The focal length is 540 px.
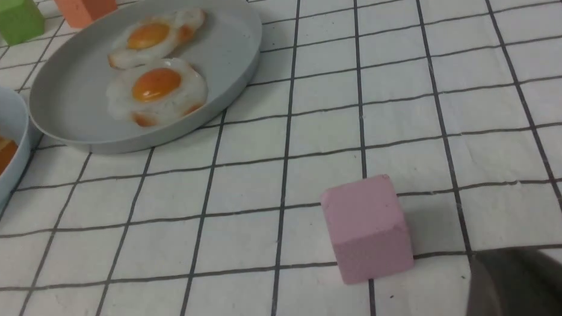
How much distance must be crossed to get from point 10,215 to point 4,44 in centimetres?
25.2

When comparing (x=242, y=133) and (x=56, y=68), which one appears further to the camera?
(x=56, y=68)

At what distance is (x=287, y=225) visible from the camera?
0.992 feet

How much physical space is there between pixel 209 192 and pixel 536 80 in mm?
211

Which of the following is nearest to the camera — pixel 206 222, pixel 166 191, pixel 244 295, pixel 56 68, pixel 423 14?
pixel 244 295

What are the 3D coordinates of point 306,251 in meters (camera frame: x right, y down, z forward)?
(0.013, 0.050, 0.287)

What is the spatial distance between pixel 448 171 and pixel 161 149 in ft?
0.62

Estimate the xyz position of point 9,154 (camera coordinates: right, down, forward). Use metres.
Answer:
(-0.190, -0.002, 0.389)

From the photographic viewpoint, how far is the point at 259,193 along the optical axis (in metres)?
0.32

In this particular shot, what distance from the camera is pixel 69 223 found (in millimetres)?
345

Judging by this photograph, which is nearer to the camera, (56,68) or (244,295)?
(244,295)

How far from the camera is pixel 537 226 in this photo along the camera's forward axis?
0.26 m

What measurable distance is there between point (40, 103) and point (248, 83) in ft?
0.53

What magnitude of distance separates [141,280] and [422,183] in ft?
0.54

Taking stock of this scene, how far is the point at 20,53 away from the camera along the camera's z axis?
20.54 inches

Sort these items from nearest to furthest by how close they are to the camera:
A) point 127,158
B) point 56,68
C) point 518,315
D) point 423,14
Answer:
point 518,315 < point 127,158 < point 423,14 < point 56,68

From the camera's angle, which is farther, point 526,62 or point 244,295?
point 526,62

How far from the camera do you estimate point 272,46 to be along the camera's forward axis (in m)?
0.43

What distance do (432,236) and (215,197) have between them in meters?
0.13

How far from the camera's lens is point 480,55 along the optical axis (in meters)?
0.36

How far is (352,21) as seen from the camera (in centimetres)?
42.5

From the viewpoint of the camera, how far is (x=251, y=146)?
0.35 meters

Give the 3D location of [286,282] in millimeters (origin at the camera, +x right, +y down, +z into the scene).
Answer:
(3, 63, 277)
